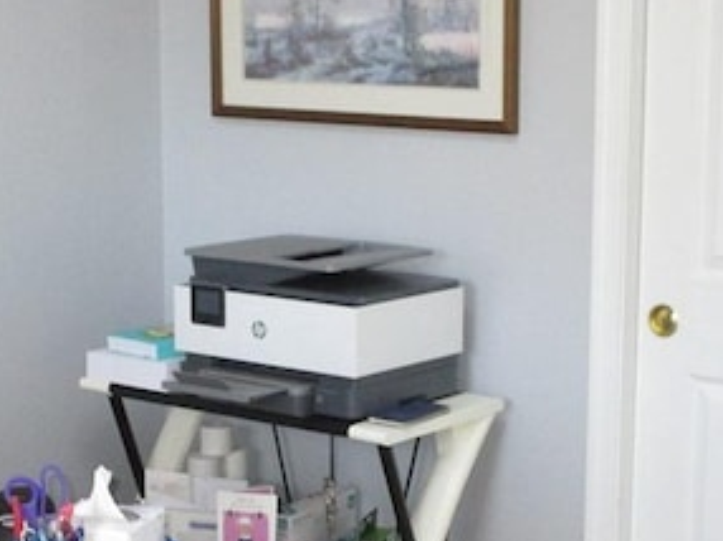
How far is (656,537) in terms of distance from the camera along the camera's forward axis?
3781 mm

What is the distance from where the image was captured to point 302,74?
4.08 metres

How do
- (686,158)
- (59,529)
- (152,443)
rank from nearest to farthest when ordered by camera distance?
(59,529), (686,158), (152,443)

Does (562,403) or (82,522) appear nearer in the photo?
(82,522)

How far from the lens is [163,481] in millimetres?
3981

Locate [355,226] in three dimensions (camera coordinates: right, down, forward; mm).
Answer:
(-13, -90, 4074)

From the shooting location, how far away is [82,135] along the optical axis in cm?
417

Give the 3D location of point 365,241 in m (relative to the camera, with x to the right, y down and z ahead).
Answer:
(0.01, -0.06, 4.05)

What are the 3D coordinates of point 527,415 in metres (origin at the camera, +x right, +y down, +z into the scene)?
(0.32, 0.28, 3.86)

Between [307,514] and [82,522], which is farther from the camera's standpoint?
[307,514]

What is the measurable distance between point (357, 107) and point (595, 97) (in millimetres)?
544

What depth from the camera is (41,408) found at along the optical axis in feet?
13.6

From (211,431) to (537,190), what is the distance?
834mm

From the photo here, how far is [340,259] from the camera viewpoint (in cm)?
374

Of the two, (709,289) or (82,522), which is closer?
(82,522)

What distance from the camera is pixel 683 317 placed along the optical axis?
12.1 feet

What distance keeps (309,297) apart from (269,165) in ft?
2.15

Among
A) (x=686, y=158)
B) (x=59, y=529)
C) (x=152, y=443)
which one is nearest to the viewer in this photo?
(x=59, y=529)

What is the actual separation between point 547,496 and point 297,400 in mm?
568

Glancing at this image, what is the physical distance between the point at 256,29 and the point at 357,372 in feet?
3.02

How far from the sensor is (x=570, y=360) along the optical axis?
12.4ft

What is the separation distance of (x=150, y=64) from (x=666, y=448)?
141cm

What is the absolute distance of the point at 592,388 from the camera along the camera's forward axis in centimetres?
375
